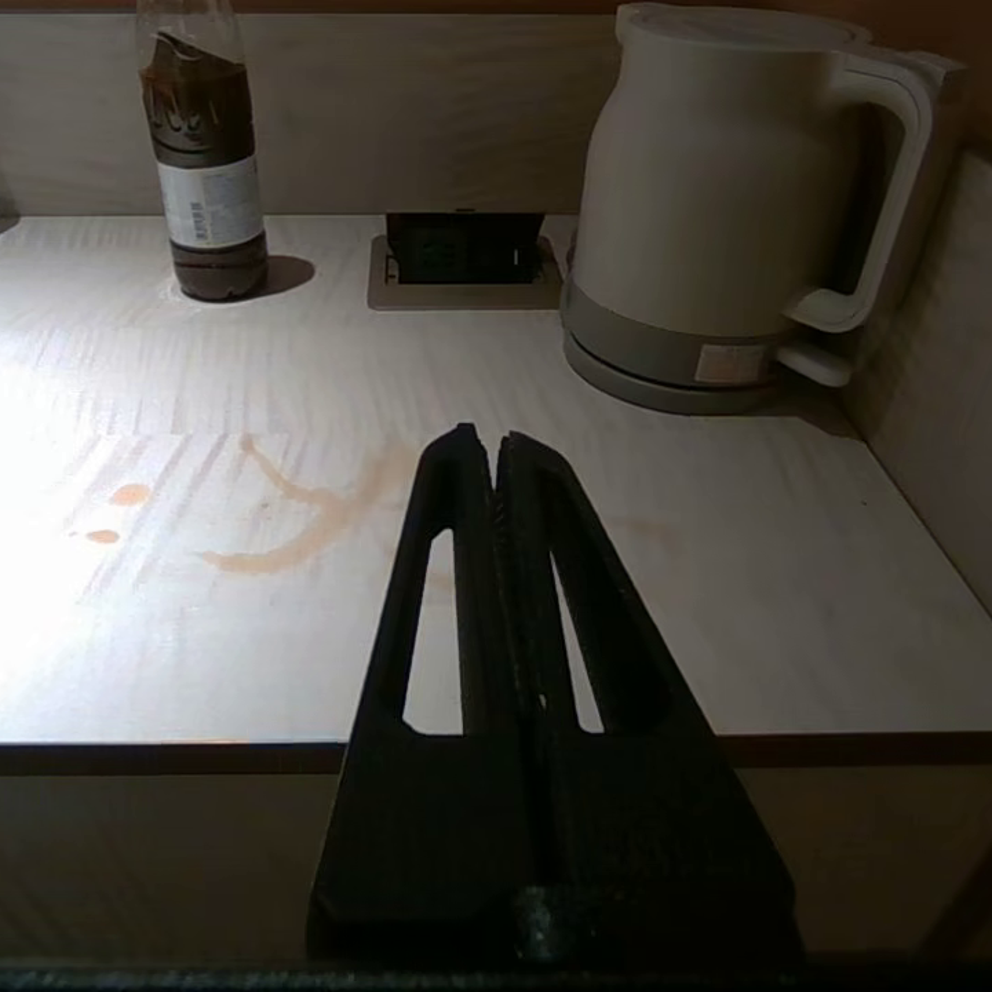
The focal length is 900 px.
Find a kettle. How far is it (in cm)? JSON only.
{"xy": [697, 301], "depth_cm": 45.9}
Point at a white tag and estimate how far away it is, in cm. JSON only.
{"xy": [208, 194], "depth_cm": 56.0}
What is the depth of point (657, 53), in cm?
41.8
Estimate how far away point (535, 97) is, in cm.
68.0
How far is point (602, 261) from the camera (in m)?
0.489
